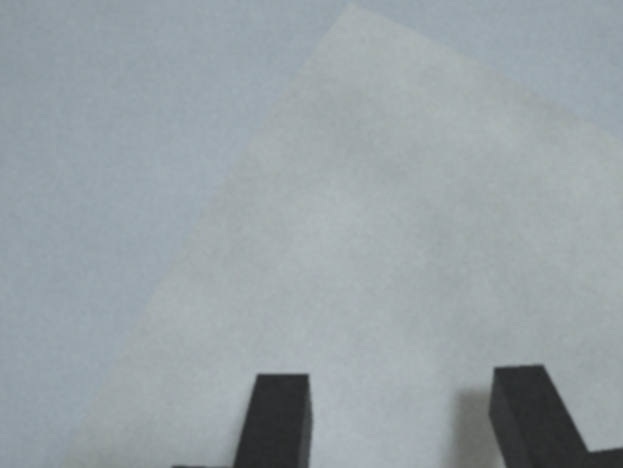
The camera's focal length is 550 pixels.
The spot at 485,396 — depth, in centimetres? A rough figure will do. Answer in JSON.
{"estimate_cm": 16}
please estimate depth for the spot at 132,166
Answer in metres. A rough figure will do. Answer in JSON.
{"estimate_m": 0.18}
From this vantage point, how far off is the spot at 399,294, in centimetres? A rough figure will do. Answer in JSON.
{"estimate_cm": 17}
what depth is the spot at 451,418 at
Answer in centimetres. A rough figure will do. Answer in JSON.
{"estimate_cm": 15}
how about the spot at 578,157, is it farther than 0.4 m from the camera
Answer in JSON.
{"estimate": false}
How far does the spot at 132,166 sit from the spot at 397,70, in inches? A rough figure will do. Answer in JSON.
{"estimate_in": 4}
